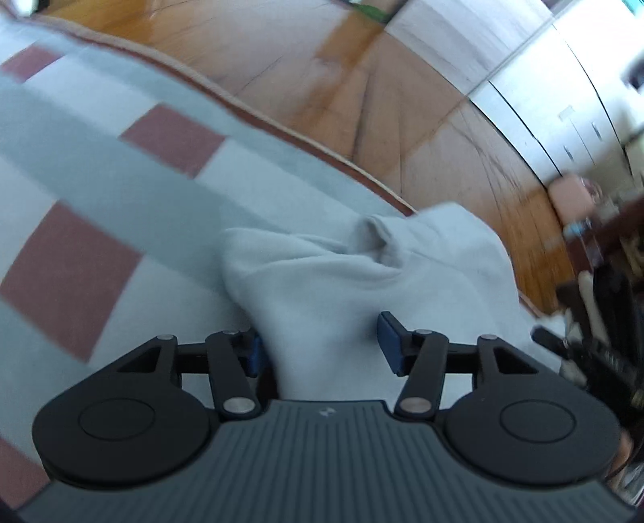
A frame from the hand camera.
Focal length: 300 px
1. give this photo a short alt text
a black gripper reaches toward a crumpled pale cloth lying on a checked surface.
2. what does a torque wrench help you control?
how tightly a bolt is fastened
3. closer to camera: the point at (509, 102) or the checked cover located at (120, 181)?
the checked cover located at (120, 181)
4. What's the camera-distance offset of the point at (465, 27) beyond the pale grey-white garment located at (342, 281), in centimeters? Round it.
66 cm
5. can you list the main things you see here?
gripper, pale cloth, checked fabric, floor, cabinets
6. So how much further back is the point at (434, 30) than the point at (88, 262), then, in centimeters? Round it.
75 cm
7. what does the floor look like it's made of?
wood or wood-look planks
8. Can you tell how far the point at (407, 410) is from the camera, in centimeters? Round it.
6 cm
